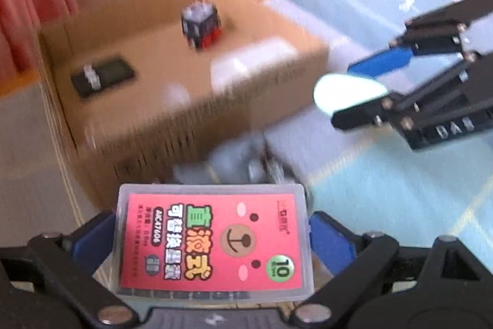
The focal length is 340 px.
Query: Which way should a virtual pan shift the view, right or left, so that the blue case at pixel (349, 94) drifts toward the centre?
Result: right
Query: Which way does the open cardboard box at pixel (110, 121) travel if it's shoved inward, toward the photo's middle, right or left?
Result: right
